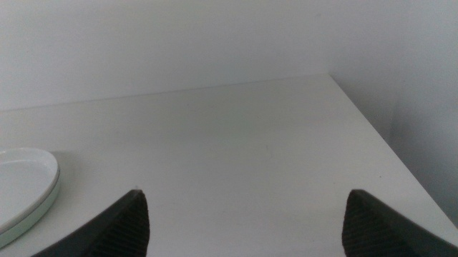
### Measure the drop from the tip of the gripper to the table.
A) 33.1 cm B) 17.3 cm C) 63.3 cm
B)

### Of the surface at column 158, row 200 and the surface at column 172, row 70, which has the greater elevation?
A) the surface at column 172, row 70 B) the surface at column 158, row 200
A)

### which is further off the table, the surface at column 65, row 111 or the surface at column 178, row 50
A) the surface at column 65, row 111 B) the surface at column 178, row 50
B)

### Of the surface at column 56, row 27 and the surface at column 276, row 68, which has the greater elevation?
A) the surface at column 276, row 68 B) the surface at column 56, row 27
B)

